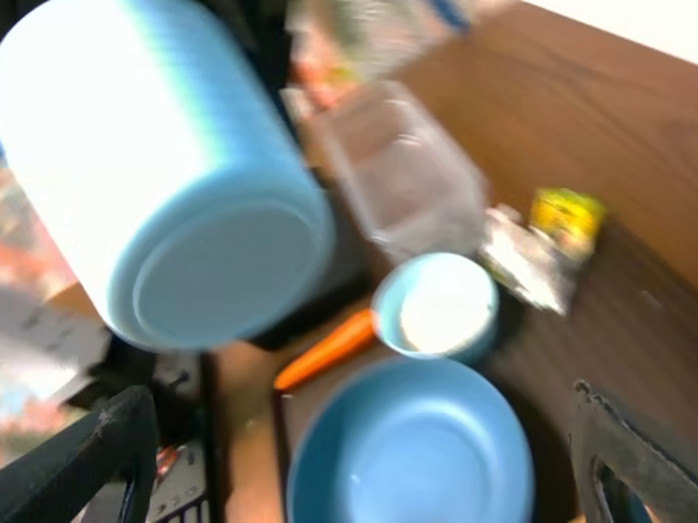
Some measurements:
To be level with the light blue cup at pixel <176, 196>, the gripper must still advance 0.030 m.
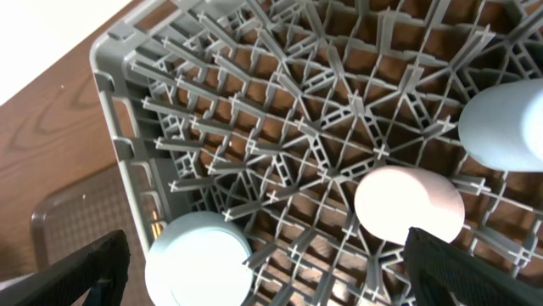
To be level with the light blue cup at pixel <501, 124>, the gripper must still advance 0.118 m.
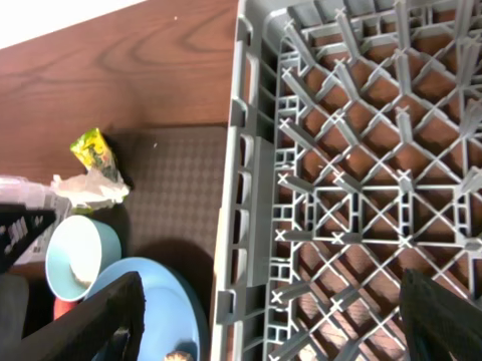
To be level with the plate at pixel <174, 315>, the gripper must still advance 0.239 m.
